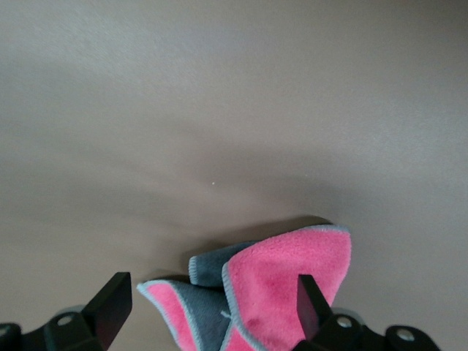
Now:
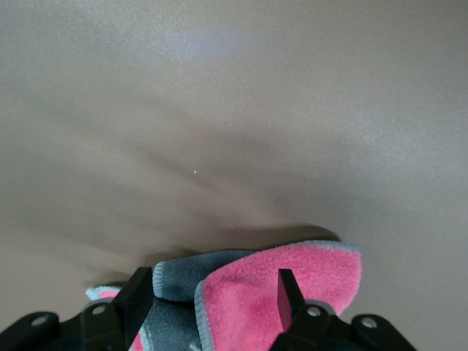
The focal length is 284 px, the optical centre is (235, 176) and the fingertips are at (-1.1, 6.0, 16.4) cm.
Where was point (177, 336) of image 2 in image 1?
[212, 311]
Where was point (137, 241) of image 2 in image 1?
[173, 242]
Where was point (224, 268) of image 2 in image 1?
[243, 250]
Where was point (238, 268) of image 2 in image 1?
[253, 249]
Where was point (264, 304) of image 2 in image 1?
[277, 279]
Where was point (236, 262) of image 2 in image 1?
[252, 245]
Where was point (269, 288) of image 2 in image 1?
[279, 264]
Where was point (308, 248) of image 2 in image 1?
[306, 231]
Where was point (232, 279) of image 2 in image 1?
[250, 258]
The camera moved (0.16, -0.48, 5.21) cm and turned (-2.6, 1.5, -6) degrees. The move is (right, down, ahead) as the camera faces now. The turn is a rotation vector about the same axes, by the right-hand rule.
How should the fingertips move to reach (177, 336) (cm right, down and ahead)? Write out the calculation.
Same point in image 1: (212, 311)
Lens distortion: small
Without the rotation = (212, 311) rotated by (2.6, -1.5, 6) degrees = (192, 292)
Disparity in y = 292 - 336 = -44 px
Pixels from centre = 292 - 176 = 116 px
Depth = (focal length * move down - pixels from centre * move ahead) / disparity = (284 * (-0.48) - 116 * 5.21) / (-44) = (-136.32 - 604.36) / (-44) = -740.68 / (-44) = 16.8 cm
Right of the camera ~ -3.5 cm
Down from the camera ~ 9.6 cm
Offset = (right, down, depth) - fingertips = (-3.5, 9.6, 16.8) - (-1.1, 6.0, 16.4) = (-2.4, 3.6, 0.4) cm
Is that point where the fingertips would close? no
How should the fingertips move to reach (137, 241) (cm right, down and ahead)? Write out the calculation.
Same point in image 1: (173, 242)
Lens distortion: small
Without the rotation = (173, 242) rotated by (2.6, -1.5, 6) degrees = (160, 222)
Disparity in x = 160 - 137 = 23 px
Pixels from centre = 160 - 235 = -75 px
Depth = (focal length * move right - pixels from centre * move ahead) / disparity = (284 * 0.16 - (-75) * 5.21) / 23 = (45.44 - (-390.75)) / 23 = 436.19 / 23 = 19.0 cm
Right of the camera = (x - centre x) * depth / focal length = (137 - 235) * 19.0 / 284 = -6.6 cm
Down from the camera = (y - centre y) * depth / focal length = (241 - 176) * 19.0 / 284 = 4.3 cm
Offset = (right, down, depth) - fingertips = (-6.6, 4.3, 19.0) - (-1.1, 6.0, 16.4) = (-5.5, -1.7, 2.6) cm
Is that point where the fingertips would close? no
